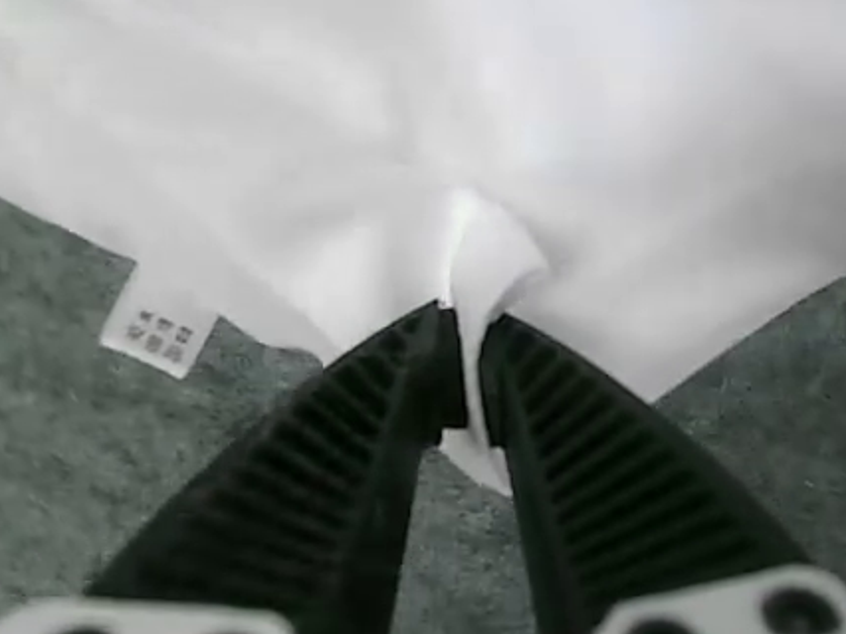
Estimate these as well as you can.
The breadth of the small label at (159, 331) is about 2.0 cm.
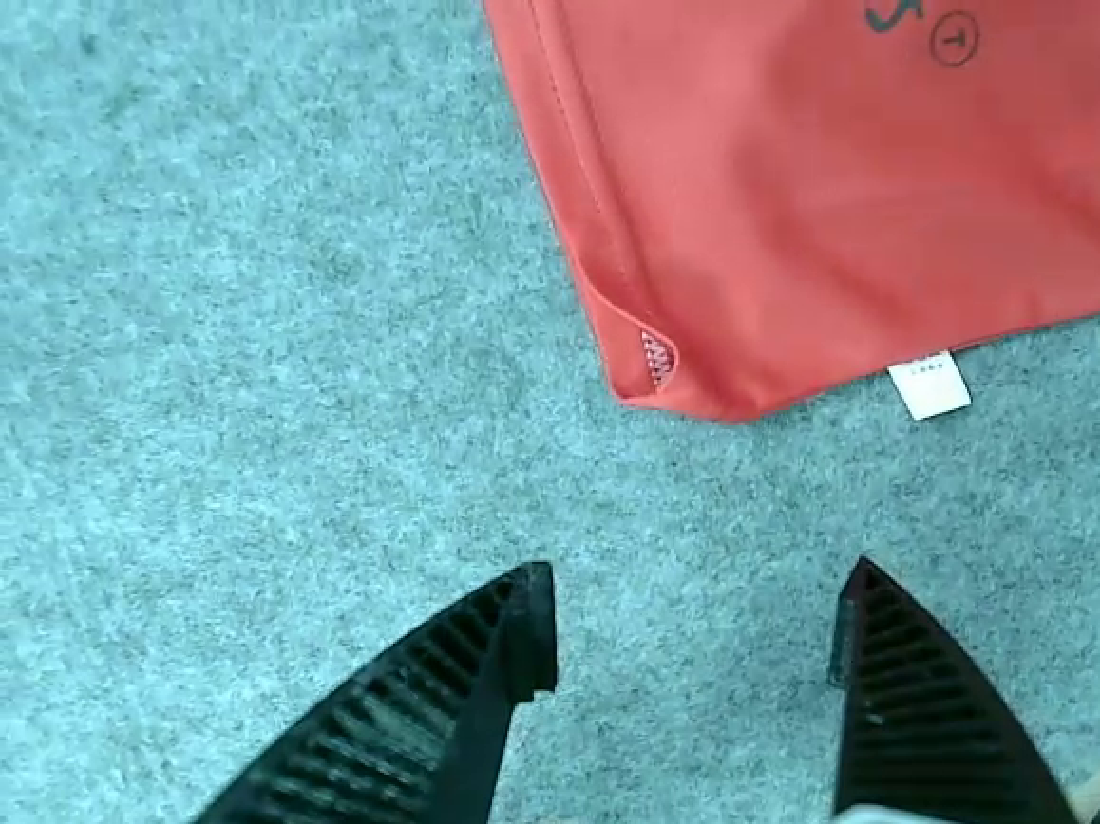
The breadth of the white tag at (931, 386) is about 1.6 cm.
